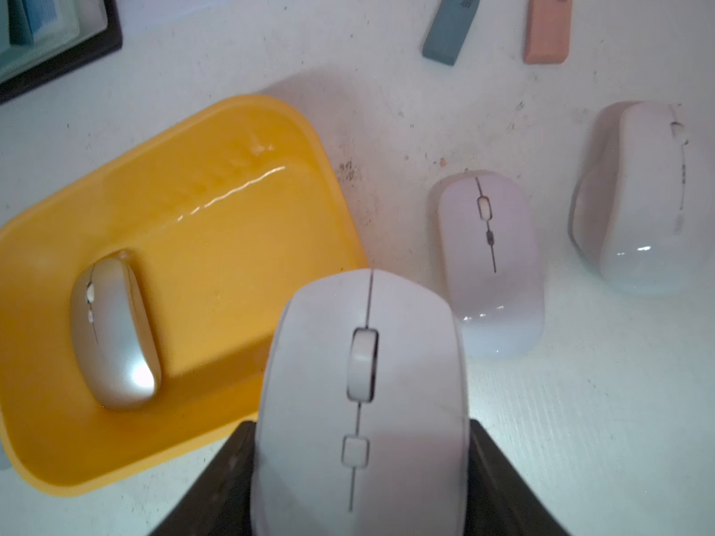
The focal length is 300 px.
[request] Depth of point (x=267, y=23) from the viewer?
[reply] 25.3 cm
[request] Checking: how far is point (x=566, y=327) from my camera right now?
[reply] 19.8 cm
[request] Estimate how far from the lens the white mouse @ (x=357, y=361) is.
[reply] 7.8 cm
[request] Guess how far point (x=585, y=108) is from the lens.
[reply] 20.5 cm
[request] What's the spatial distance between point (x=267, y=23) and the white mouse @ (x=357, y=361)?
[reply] 28.7 cm
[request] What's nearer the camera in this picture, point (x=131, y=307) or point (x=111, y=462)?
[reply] point (x=111, y=462)
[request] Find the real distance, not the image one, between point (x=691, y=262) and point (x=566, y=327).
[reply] 7.5 cm
